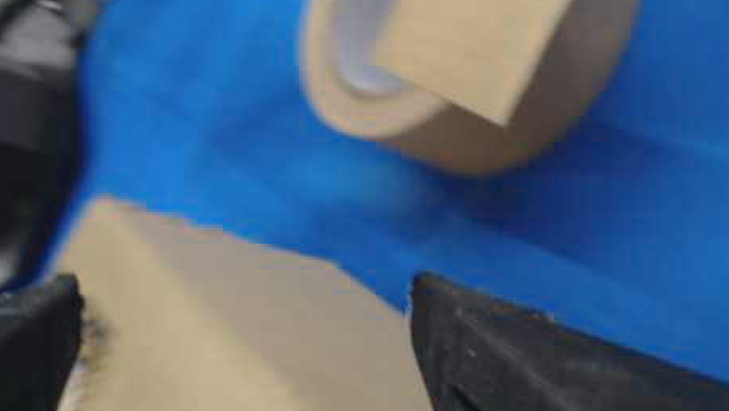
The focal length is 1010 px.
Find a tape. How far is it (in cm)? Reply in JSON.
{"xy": [363, 101], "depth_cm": 33.5}
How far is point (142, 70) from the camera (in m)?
0.577
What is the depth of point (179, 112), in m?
0.535
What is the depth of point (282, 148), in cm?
45.0
